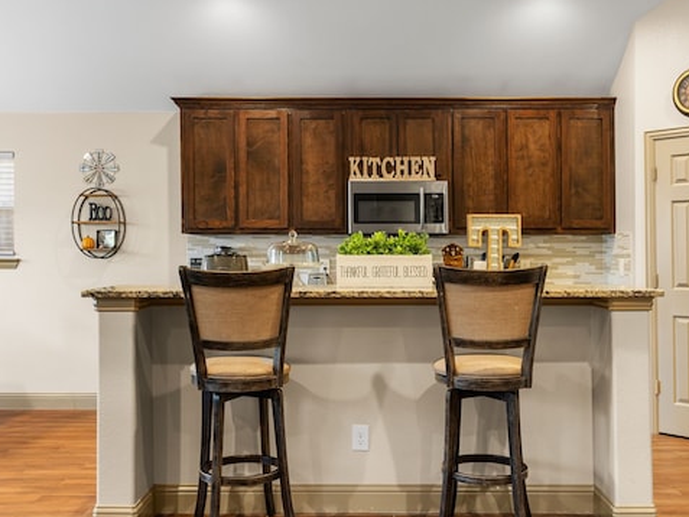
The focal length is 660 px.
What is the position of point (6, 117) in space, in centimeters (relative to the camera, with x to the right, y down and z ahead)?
(-267, -112, 529)

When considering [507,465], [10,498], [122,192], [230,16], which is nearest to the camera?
[507,465]

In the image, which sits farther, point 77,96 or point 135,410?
point 77,96

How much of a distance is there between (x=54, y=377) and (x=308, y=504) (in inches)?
123

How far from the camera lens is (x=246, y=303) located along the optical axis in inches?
99.6

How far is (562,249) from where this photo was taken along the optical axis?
524cm

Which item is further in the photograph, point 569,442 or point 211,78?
point 211,78

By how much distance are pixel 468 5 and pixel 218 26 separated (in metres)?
1.72

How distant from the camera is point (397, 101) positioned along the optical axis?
196 inches

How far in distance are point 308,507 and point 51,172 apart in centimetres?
364

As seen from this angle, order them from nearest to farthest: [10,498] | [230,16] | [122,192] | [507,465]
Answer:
[507,465] → [10,498] → [230,16] → [122,192]

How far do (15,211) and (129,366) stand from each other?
3104 mm

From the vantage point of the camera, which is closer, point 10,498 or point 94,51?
point 10,498

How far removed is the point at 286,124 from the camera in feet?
16.4

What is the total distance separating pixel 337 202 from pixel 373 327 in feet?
6.94

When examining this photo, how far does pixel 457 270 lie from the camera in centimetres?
246

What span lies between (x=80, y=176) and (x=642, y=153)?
425cm

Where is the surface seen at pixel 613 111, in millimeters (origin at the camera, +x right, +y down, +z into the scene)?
(2058, -1123, 4935)

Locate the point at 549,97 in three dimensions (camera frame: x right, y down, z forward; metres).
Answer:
(1.57, -1.23, 4.96)

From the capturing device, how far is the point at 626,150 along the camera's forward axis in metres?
4.70

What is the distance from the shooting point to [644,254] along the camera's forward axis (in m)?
4.46

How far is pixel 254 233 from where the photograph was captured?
5.04m

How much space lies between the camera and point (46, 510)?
3.15 metres
